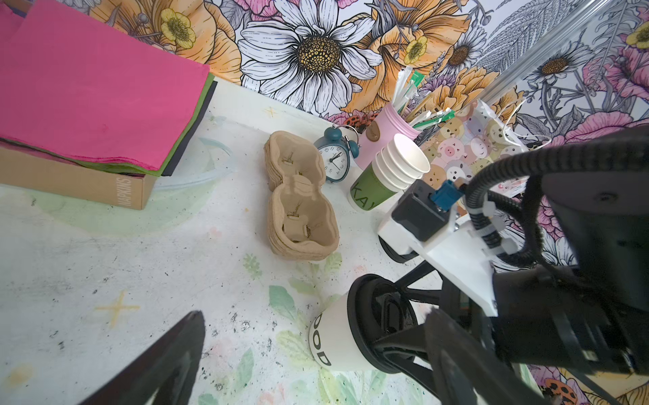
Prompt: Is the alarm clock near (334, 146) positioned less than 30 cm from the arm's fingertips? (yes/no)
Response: no

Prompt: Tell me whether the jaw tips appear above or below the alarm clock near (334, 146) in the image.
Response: below

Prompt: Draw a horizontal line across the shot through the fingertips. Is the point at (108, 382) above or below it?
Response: below

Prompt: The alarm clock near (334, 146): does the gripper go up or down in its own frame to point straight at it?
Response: down

